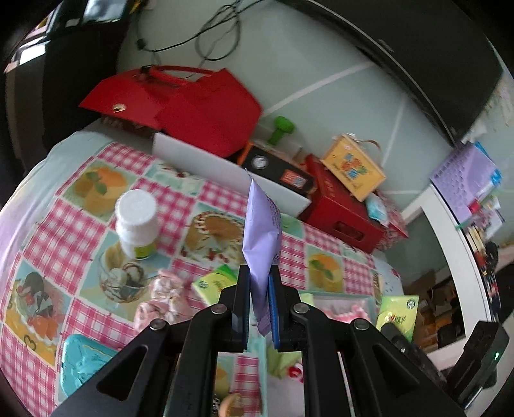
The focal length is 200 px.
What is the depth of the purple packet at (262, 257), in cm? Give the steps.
Actual size ≈ 2.2 cm
Opposite edges: (243, 255), (279, 259)
Size in the image = √((279 − 243)² + (259 − 255)²) = 36 px
Distance from the camera = focal length × actual size / size in the image = 200 × 2.2 / 36 = 12.2 cm
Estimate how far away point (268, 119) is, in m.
0.626
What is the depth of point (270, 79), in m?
0.516
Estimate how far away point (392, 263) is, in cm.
114.3
